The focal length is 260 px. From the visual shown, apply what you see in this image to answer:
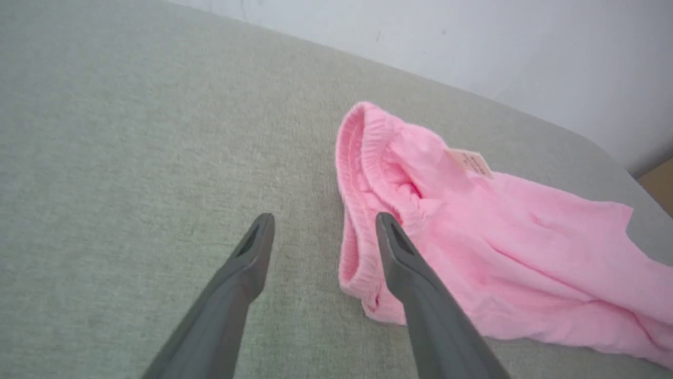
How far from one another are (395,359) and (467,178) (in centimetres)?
12.2

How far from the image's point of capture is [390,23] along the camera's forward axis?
0.494 metres

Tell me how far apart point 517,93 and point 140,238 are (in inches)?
29.92

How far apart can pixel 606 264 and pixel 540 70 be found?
543 millimetres

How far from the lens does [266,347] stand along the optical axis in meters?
0.127

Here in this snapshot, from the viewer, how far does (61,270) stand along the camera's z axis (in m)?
0.117

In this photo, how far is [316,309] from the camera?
0.461 feet

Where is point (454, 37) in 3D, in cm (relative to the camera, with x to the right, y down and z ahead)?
(24.2, -29.2, 51.4)

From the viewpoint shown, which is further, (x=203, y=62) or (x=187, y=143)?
(x=203, y=62)

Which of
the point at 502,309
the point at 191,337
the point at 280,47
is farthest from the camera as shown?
the point at 280,47

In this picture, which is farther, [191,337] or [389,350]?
[389,350]

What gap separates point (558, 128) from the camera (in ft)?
1.509

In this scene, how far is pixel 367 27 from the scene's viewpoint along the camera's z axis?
0.498 metres

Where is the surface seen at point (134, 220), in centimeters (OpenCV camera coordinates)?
(-10.6, 2.0, 13.7)

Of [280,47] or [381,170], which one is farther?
[280,47]

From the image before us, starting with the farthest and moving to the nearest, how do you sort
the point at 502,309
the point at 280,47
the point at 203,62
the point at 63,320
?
the point at 280,47
the point at 203,62
the point at 502,309
the point at 63,320

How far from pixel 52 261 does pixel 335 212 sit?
0.482 feet

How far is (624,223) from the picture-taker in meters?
0.255

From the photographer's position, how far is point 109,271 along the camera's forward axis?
122mm

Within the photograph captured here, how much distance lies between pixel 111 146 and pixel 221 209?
81 millimetres

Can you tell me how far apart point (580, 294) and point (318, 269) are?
0.185m

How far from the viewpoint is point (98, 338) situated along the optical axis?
0.109 m

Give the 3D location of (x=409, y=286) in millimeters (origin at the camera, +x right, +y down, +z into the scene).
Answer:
(22, 29, 74)
